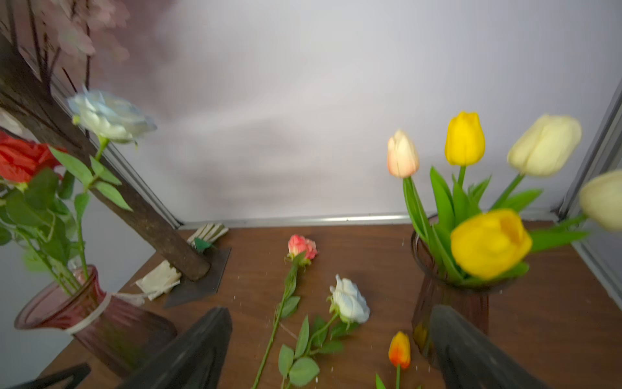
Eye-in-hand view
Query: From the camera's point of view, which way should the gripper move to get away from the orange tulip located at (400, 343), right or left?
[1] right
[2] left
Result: [2]
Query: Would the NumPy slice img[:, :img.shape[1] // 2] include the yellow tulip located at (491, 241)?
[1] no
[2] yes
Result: [1]
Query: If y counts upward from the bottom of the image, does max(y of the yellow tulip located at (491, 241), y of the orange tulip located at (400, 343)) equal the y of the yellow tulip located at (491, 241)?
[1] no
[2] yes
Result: [2]
